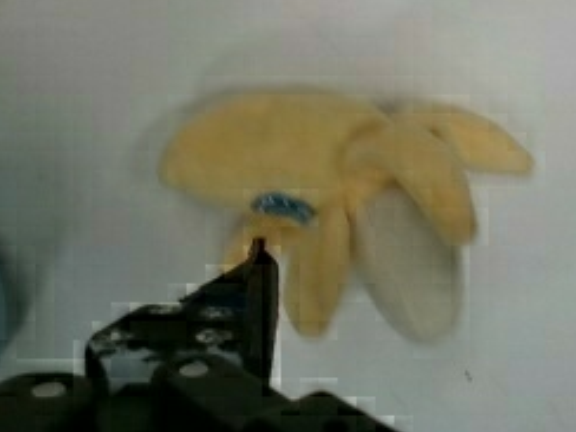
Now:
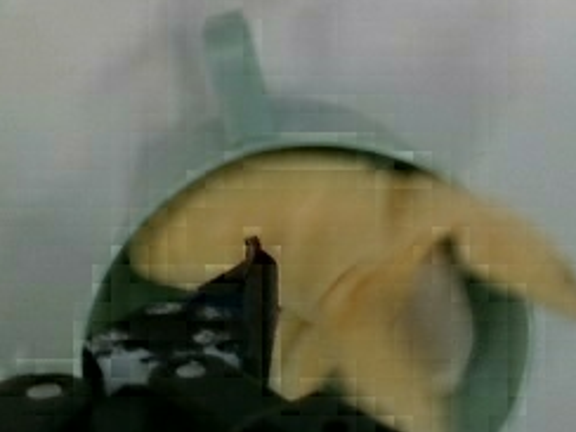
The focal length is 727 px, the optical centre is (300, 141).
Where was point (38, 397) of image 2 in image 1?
on the gripper
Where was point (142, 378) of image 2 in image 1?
on the gripper
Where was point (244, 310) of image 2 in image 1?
on the gripper
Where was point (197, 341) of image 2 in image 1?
on the gripper
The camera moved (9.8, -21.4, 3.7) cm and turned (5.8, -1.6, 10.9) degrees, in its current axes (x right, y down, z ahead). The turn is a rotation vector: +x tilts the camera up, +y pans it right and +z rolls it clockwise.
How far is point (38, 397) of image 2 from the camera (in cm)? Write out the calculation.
Match in image 1: it moves with the camera, so can't triangulate
Estimated depth ≈ 9.4 cm
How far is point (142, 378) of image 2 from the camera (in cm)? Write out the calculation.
Match in image 1: it moves with the camera, so can't triangulate
Estimated depth ≈ 10.6 cm
